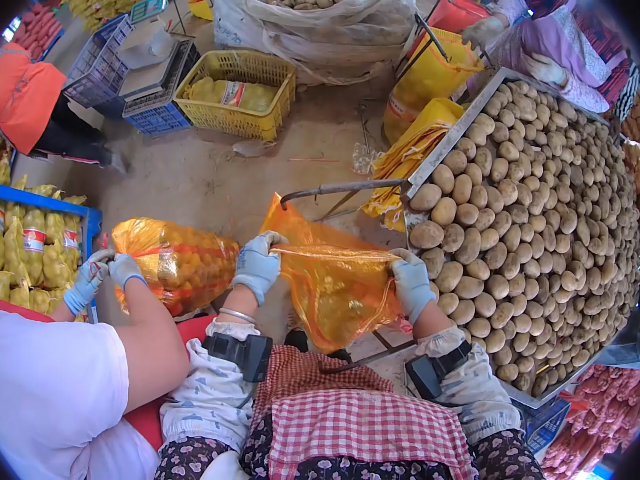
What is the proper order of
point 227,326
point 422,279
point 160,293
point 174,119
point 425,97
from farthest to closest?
point 174,119, point 425,97, point 160,293, point 422,279, point 227,326

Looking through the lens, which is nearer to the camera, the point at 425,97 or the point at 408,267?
the point at 408,267

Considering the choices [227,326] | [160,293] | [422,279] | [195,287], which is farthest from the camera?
[195,287]

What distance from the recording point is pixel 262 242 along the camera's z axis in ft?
1.259

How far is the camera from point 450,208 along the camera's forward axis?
417 mm

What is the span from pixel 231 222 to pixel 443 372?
3.460ft

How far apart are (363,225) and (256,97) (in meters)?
0.827

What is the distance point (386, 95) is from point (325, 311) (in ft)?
4.324

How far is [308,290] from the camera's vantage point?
440 millimetres

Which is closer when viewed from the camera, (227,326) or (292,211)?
(227,326)

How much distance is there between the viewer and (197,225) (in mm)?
1092

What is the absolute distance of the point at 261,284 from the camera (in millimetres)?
359

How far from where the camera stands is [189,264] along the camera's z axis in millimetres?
601

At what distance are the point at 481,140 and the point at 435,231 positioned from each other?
25.3 centimetres

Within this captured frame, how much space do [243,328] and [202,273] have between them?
428mm

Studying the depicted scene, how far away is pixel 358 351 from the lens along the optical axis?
107.9cm

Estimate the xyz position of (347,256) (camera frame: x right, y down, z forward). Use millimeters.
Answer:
(43, 25, 383)

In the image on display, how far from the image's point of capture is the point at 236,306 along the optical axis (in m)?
0.350

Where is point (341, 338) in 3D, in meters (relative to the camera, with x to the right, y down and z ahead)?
(0.042, 0.181, 0.429)

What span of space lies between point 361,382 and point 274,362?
0.820 feet

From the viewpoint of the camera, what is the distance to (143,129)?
1032 mm

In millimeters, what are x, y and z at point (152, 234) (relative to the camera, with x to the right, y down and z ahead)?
(-422, -16, 516)

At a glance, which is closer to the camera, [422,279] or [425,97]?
[422,279]
